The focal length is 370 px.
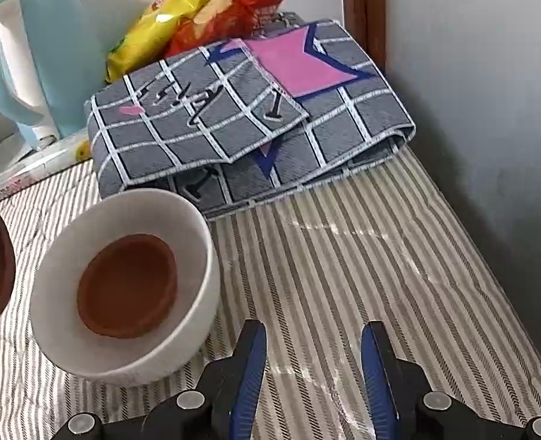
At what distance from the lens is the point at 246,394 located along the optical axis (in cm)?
8.6

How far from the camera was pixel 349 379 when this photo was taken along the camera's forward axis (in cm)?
18.6

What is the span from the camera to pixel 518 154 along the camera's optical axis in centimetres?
29.7

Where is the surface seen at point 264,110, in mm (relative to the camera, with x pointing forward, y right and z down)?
(299, -6, -92)

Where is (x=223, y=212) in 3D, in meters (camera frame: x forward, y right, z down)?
(0.279, -0.036, -0.006)

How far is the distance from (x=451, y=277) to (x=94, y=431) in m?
0.218

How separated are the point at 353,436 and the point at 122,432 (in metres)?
0.138

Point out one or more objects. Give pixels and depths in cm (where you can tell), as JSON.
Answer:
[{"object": "white bowl", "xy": [200, 250]}, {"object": "folded checked cloth", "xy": [247, 119], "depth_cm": 29.8}, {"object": "striped quilted bed", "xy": [325, 261], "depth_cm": 23.8}]

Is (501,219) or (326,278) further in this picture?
(501,219)

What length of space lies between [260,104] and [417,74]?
276 mm

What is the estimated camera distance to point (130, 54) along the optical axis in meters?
0.386

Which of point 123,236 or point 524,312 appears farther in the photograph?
point 524,312

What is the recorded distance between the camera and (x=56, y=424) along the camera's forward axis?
189 millimetres

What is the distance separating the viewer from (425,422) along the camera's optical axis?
67 mm

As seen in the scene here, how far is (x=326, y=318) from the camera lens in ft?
0.697

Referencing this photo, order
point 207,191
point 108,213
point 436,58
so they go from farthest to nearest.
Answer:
point 436,58
point 207,191
point 108,213

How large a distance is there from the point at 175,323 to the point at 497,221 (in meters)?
0.365

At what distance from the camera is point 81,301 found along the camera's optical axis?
8.13 inches
